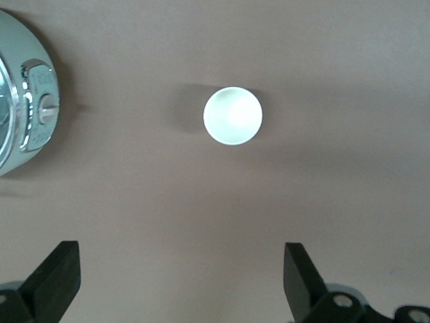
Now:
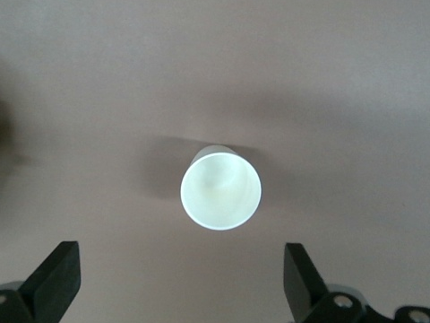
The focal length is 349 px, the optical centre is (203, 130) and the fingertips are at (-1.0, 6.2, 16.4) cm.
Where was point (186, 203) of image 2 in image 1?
[207, 125]
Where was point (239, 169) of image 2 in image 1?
[246, 102]
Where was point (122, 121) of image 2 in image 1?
[156, 73]
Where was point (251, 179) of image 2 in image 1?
[255, 107]
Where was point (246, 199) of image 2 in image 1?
[251, 121]
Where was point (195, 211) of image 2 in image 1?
[213, 131]
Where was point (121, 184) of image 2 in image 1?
[156, 122]
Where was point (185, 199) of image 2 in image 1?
[206, 123]
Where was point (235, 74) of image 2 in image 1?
[240, 33]
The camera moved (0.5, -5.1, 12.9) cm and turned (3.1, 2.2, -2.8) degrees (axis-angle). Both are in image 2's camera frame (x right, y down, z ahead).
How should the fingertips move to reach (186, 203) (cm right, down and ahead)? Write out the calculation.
Same point in image 1: (207, 125)
Lens distortion: small
With the camera's turn undone = (207, 125) rotated by (-3.1, -2.2, 2.8) degrees = (193, 144)
Disparity in y = 144 - 203 = -59 px
Pixels from centre = 144 - 130 = 14 px
Depth = (focal length · move down - pixels from centre · move ahead) / disparity = (349 · (-5.1) - 14 · 12.9) / (-59) = (-1779.9 - 180.6) / (-59) = -1960.5 / (-59) = 33.2 cm
Right of the camera = (x - centre x) · depth / focal length = (186 - 203) · 33.2 / 349 = -1.6 cm
Down from the camera = (y - centre y) · depth / focal length = (203 - 130) · 33.2 / 349 = 6.9 cm
From the fingertips = (right, down, depth) - fingertips = (-1.6, 6.9, 33.2) - (-1.0, 6.2, 16.4) = (-0.6, 0.7, 16.8) cm
Between the fingers? no
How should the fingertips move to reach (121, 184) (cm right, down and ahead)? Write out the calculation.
Same point in image 1: (156, 122)
Lens distortion: small
With the camera's turn undone = (156, 122) rotated by (-3.1, -2.2, 2.8) degrees = (142, 138)
Disparity in y = 138 - 184 = -46 px
Pixels from centre = 138 - 130 = 8 px
Depth = (focal length · move down - pixels from centre · move ahead) / disparity = (349 · (-5.1) - 8 · 12.9) / (-46) = (-1779.9 - 103.2) / (-46) = -1883.1 / (-46) = 40.9 cm
Right of the camera = (x - centre x) · depth / focal length = (121 - 203) · 40.9 / 349 = -9.6 cm
Down from the camera = (y - centre y) · depth / focal length = (184 - 130) · 40.9 / 349 = 6.3 cm
From the fingertips = (right, down, depth) - fingertips = (-9.6, 6.3, 40.9) - (-1.0, 6.2, 16.4) = (-8.6, 0.1, 24.5) cm
Between the fingers? no
